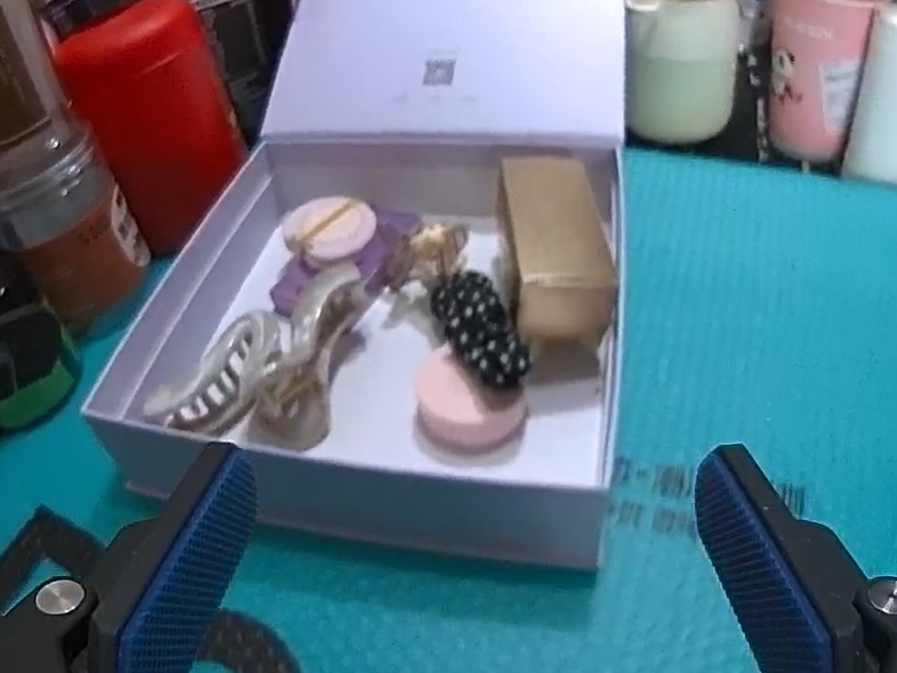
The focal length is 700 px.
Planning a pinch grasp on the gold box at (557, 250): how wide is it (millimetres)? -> About 49 millimetres.
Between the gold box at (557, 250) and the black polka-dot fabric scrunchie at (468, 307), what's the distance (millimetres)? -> About 48 millimetres.
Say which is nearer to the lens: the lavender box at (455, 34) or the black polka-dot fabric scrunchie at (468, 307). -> The black polka-dot fabric scrunchie.
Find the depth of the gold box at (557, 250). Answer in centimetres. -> About 31.4 centimetres.
